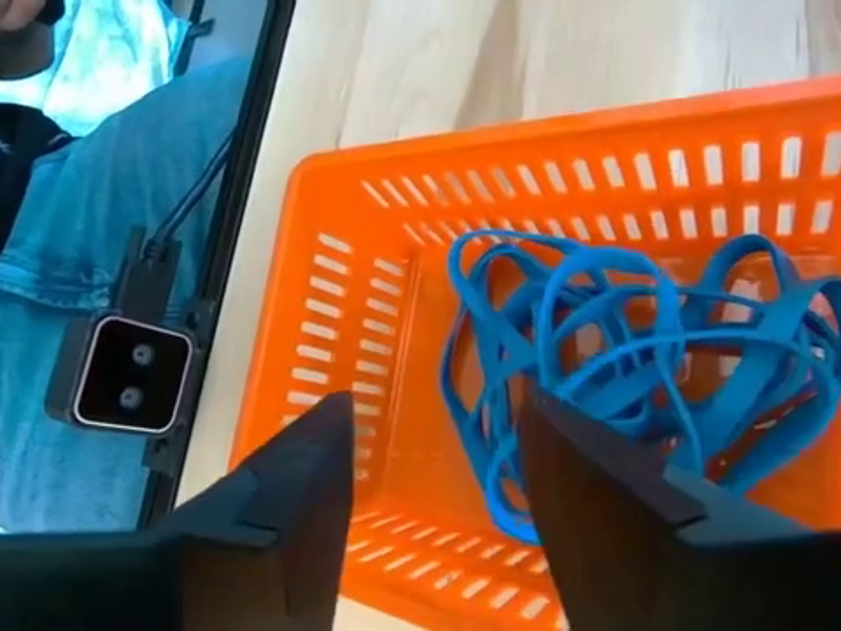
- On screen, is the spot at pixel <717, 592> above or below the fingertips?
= below
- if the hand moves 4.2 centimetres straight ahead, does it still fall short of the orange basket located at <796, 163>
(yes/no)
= no
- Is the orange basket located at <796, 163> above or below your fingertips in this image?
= above
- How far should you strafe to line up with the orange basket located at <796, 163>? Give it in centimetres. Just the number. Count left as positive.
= -7.5
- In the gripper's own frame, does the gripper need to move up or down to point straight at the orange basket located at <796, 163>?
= up
